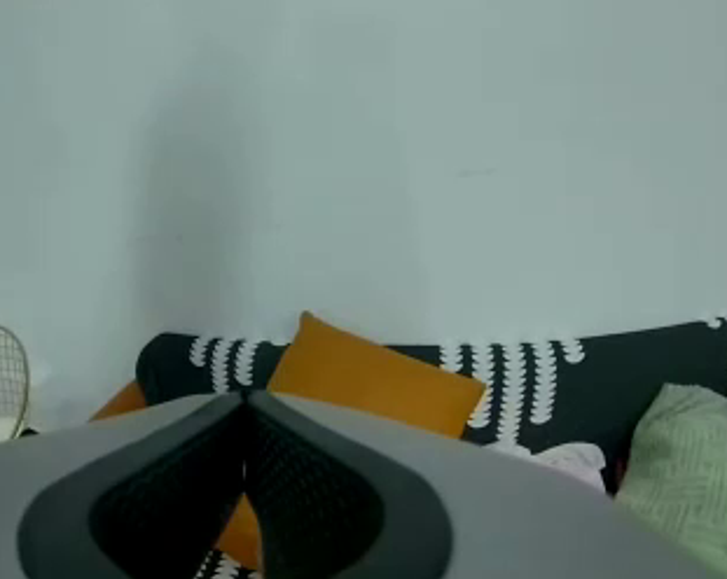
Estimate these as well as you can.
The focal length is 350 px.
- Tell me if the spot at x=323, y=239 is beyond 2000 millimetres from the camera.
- No
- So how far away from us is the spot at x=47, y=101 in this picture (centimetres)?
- Roughly 60.1 centimetres.
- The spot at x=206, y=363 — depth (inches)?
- Depth: 32.6 inches.
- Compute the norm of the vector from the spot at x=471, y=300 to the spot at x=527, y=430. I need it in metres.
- About 0.306 metres, straight-line.
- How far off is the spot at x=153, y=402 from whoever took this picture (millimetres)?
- Close to 822 millimetres.
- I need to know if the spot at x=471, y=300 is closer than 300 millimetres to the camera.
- No
